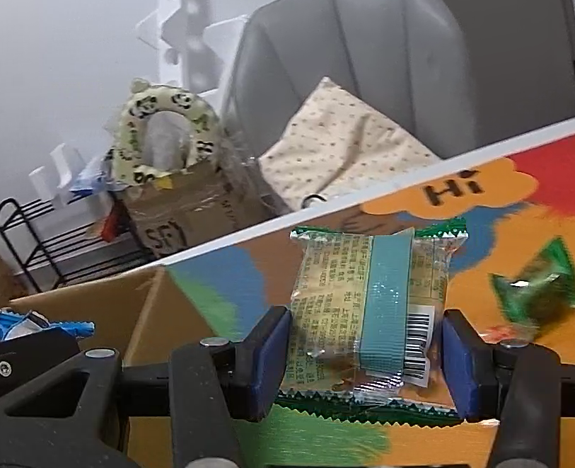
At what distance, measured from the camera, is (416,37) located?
3.084ft

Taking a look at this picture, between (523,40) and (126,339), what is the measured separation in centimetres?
189.8

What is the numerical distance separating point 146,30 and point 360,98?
103.2 cm

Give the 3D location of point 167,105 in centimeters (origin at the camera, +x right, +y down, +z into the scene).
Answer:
(-38.7, -39.7, 161.4)

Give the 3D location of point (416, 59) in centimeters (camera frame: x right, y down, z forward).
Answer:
(24.4, -33.7, 96.2)

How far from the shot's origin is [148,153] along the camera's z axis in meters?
1.769

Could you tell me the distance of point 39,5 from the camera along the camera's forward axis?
5.865 ft

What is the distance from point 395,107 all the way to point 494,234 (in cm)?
68.5

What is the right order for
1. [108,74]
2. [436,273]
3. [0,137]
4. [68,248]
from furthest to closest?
[68,248], [0,137], [108,74], [436,273]

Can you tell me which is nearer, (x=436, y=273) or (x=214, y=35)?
(x=436, y=273)

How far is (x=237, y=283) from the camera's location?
485mm

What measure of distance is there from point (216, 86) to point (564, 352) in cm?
173.1

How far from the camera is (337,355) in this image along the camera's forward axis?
0.131m

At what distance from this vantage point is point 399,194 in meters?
0.511

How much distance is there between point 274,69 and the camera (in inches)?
40.80

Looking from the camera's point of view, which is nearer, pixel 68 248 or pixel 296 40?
pixel 296 40

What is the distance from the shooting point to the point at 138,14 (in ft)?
5.910
